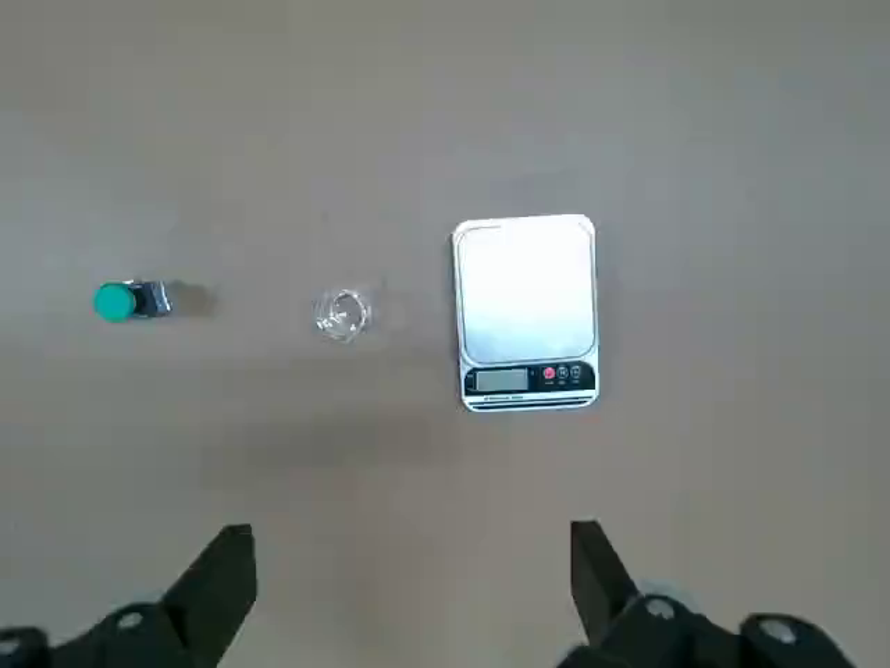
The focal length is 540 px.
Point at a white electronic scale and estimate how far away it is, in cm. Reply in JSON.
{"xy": [527, 313], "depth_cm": 56.1}
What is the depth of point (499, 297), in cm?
55.9
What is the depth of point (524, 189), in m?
0.574
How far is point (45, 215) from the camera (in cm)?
58.7
